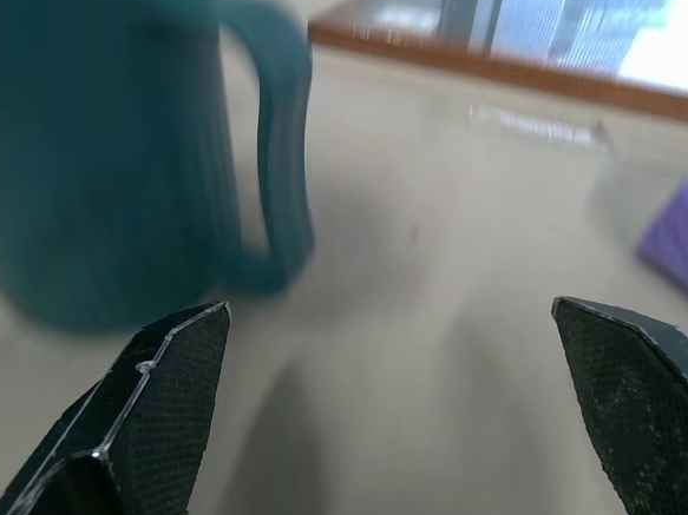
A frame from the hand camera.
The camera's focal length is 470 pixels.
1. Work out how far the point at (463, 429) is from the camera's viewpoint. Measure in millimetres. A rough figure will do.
Around 108 millimeters.
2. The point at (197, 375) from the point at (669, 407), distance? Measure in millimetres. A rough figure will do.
Around 72 millimeters.
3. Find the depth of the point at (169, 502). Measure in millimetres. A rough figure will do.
Around 68 millimeters.
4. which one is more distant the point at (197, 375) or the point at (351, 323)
The point at (351, 323).
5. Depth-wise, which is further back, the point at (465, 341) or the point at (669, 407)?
The point at (465, 341).
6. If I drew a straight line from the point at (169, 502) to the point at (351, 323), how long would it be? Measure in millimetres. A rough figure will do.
Around 71 millimeters.
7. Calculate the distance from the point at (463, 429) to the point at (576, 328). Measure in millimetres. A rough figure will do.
Around 36 millimeters.
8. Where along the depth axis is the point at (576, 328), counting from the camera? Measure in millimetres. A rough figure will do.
Around 93 millimeters.
